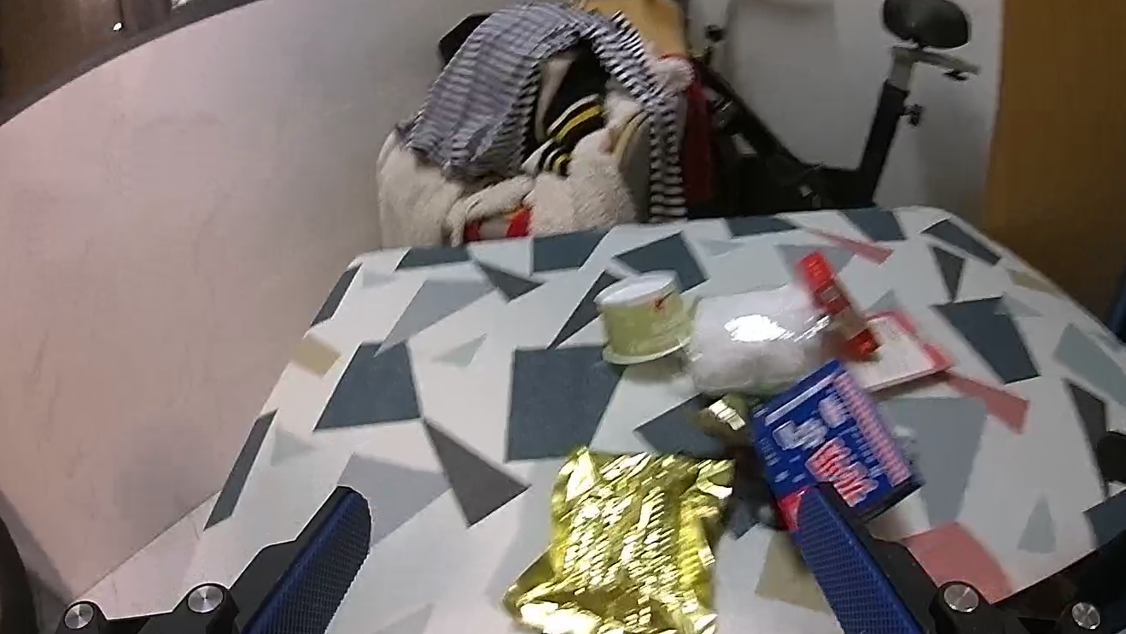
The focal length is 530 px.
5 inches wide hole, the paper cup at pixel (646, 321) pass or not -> Yes.
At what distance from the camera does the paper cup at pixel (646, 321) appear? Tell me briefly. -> About 17.2 inches from the camera.
